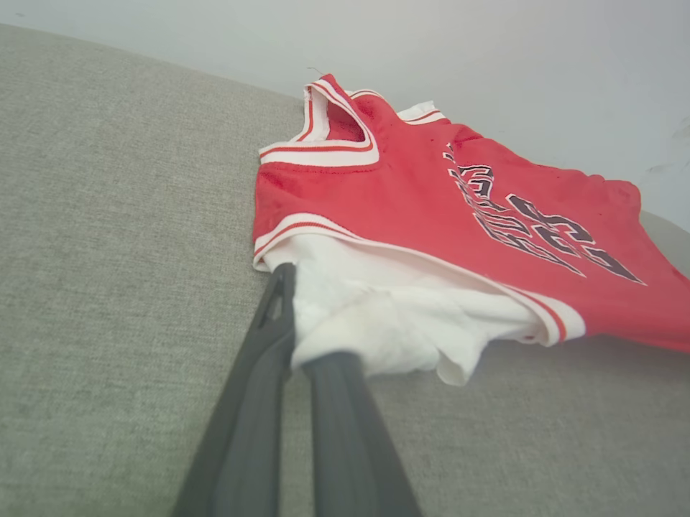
- Can you tell how far pixel (497, 34) is from the camera? (in centimetres)
- approximately 51.3 cm
- From this vantage point, how far off is pixel (533, 28)? (in centimetres)
- approximately 51.3 cm
- Could you figure out which of pixel (12, 136) and pixel (428, 179) is farther away?
- pixel (428, 179)
- Quick check: how far is pixel (453, 435) from pixel (428, 179)? (in centimetres)
- approximately 18.8 cm
- Depth order question: does pixel (267, 21) come after pixel (453, 435) going away from the camera?
- yes
- i need the depth for pixel (217, 108)
(in centimetres)
- approximately 28.2 cm
- For the log: distance between pixel (497, 34) and pixel (12, 136)? (in centimetres)
- approximately 59.0 cm
